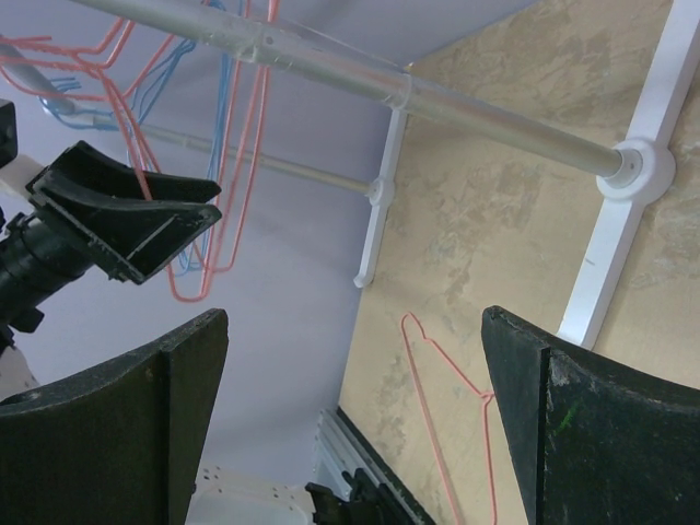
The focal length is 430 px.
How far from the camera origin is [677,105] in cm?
37.0

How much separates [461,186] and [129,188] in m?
0.445

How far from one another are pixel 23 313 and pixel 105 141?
0.429 meters

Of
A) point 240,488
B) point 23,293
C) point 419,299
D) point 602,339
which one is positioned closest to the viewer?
point 23,293

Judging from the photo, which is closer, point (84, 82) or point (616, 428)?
point (616, 428)

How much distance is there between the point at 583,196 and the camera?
1.473 ft

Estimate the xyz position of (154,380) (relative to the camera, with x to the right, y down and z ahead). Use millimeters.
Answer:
(-46, 25, 96)

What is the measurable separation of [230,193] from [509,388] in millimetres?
732

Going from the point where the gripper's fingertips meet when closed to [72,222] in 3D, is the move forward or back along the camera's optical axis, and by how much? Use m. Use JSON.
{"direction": "forward", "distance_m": 0.161}

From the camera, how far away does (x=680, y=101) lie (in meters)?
0.369

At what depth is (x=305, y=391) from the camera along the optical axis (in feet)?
2.999

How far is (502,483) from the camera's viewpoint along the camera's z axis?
486 mm

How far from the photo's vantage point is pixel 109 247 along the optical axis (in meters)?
0.326

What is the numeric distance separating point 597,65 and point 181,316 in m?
0.734

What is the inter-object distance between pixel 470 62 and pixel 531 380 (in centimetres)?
66.7

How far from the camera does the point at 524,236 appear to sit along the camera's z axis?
514mm

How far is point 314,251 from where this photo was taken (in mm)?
871

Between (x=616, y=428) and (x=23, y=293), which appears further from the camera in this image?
(x=23, y=293)

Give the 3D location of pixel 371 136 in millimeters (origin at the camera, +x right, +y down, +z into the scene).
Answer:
(29, -267, 869)

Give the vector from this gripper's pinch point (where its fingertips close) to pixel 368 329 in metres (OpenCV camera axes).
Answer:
(0.022, 0.103, 0.682)

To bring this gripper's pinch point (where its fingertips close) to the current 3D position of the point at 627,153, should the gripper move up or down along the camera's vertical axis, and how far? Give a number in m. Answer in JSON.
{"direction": "up", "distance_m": 0.117}

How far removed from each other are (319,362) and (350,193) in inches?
14.23

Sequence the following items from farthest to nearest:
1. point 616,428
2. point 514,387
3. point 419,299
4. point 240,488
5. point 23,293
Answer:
point 419,299
point 240,488
point 23,293
point 514,387
point 616,428

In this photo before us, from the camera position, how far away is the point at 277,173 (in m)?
0.817

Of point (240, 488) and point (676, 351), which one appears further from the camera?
point (240, 488)

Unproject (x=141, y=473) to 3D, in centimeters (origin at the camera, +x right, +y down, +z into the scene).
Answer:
(-4.6, 4.3, 9.0)

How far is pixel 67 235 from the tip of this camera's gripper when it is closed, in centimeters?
27.5
